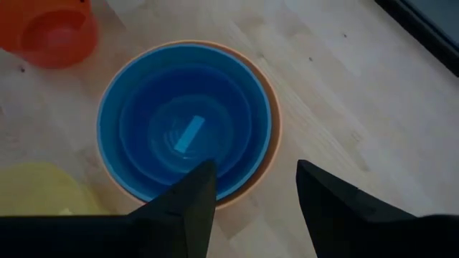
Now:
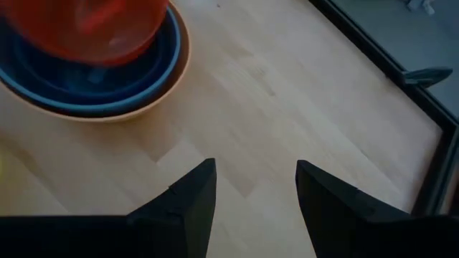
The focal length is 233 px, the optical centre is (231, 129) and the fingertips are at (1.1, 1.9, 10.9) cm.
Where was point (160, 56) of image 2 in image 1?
[247, 140]
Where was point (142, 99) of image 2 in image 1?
[234, 192]
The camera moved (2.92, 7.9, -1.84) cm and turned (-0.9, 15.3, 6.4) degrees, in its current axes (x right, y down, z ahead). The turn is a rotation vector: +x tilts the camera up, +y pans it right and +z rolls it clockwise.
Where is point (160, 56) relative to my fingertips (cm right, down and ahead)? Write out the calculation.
In image 1: (247, 140)
Lens distortion: small
With the camera's turn undone = (247, 140) rotated by (0.9, -15.3, -6.4) degrees = (185, 138)
Disparity in y = 138 − 56 = 82 px
Pixels from centre = 138 − 129 = 9 px
Depth = (focal length × move down − pixels from centre × move ahead) ÷ disparity = (233 × 7.9 − 9 × (-1.84)) ÷ 82 = (1840.7 − (-16.56)) ÷ 82 = 1857.26 ÷ 82 = 22.6 cm
Right of the camera = (x − centre x) × depth ÷ focal length = (160 − 231) × 22.6 ÷ 233 = -6.9 cm
Down from the camera = (y − centre y) × depth ÷ focal length = (56 − 129) × 22.6 ÷ 233 = -7.1 cm
From the fingertips = (right, down, depth) − fingertips = (-6.9, -7.1, 22.6) − (1.1, 1.9, 10.9) = (-8.0, -9.0, 11.7) cm
Between the fingers? no
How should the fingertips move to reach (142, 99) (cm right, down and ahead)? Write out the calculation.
In image 1: (234, 192)
Lens distortion: small
With the camera's turn undone = (234, 192) rotated by (0.9, -15.3, -6.4) degrees = (178, 193)
Disparity in y = 193 − 99 = 94 px
Pixels from centre = 193 − 129 = 64 px
Depth = (focal length × move down − pixels from centre × move ahead) ÷ disparity = (233 × 7.9 − 64 × (-1.84)) ÷ 94 = (1840.7 − (-117.76)) ÷ 94 = 1958.46 ÷ 94 = 20.8 cm
Right of the camera = (x − centre x) × depth ÷ focal length = (142 − 231) × 20.8 ÷ 233 = -7.9 cm
Down from the camera = (y − centre y) × depth ÷ focal length = (99 − 129) × 20.8 ÷ 233 = -2.7 cm
From the fingertips = (right, down, depth) − fingertips = (-7.9, -2.7, 20.8) − (1.1, 1.9, 10.9) = (-9.0, -4.6, 9.9) cm
Between the fingers? no
